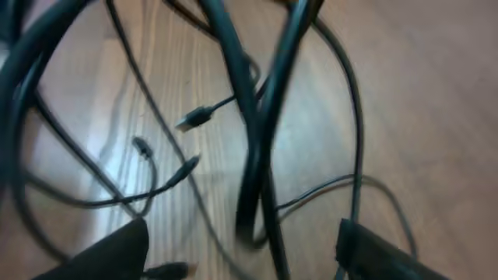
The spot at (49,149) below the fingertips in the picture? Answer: No.
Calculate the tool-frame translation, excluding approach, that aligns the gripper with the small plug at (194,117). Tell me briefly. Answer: Move 60 mm to the left and 25 mm down.
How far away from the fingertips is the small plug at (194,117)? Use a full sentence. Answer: From the end effector fingertips to the small plug at (194,117) it is 208 mm.
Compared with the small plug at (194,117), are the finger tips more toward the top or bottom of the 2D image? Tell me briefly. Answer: The finger tips are nearer the bottom of the 2D image than the small plug at (194,117).
